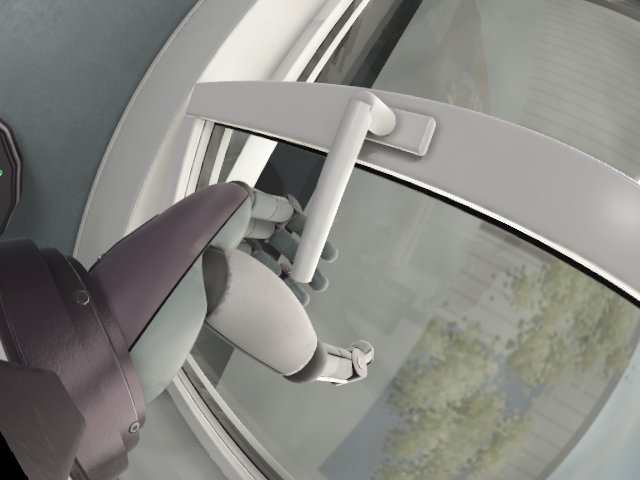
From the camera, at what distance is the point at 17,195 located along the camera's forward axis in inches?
27.06

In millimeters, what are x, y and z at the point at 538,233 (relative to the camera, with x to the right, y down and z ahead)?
(130, -4, 131)

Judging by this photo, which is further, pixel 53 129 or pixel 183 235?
pixel 53 129

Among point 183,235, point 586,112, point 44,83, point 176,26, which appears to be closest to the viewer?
point 183,235

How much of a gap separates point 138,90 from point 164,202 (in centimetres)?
102.9

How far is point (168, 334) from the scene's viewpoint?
2.28 inches

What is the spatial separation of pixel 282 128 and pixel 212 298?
0.22m

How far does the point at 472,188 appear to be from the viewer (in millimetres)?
156

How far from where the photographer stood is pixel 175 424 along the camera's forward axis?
45.5 cm

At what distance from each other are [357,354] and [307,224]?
0.08 m

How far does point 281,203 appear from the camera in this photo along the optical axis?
0.16 meters

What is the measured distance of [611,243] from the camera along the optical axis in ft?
0.32

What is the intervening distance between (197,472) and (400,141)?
0.62m

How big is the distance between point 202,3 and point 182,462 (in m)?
1.76

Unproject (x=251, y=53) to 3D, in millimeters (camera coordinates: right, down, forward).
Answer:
(-145, -394, 488)

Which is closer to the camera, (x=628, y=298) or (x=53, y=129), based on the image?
(x=628, y=298)

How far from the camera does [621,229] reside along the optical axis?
94 mm

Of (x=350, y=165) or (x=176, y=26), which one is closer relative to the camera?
(x=350, y=165)

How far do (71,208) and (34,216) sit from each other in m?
0.23

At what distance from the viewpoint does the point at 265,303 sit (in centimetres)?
8.5

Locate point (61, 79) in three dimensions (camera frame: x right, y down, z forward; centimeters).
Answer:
(-119.1, -74.0, 73.7)

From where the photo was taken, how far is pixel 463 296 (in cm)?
170.3

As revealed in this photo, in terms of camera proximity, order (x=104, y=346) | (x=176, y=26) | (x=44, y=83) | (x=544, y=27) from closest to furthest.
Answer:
1. (x=104, y=346)
2. (x=44, y=83)
3. (x=176, y=26)
4. (x=544, y=27)
